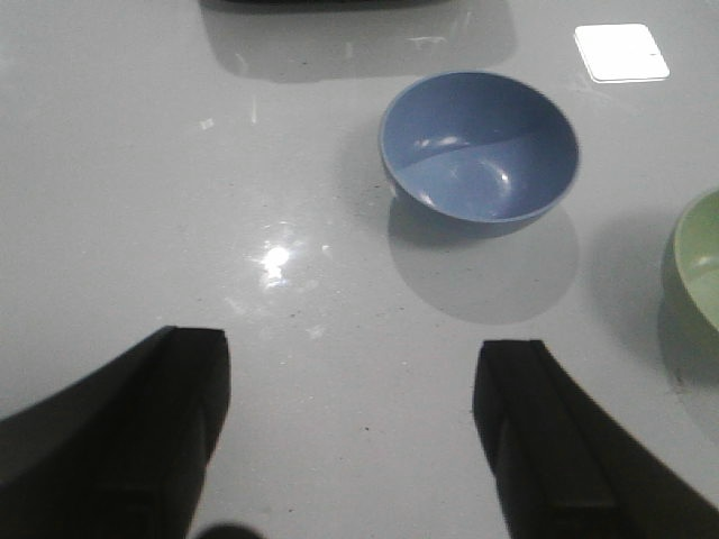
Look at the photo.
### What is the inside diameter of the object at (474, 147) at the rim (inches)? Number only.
5.0

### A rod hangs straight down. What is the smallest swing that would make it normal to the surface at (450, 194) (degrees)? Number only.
2

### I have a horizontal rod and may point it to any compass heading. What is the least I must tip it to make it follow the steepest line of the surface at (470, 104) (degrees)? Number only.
64

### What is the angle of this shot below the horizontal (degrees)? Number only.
60

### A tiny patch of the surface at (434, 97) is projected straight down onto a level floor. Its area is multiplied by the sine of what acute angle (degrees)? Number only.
20

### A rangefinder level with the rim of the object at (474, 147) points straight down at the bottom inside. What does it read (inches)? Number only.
2.0

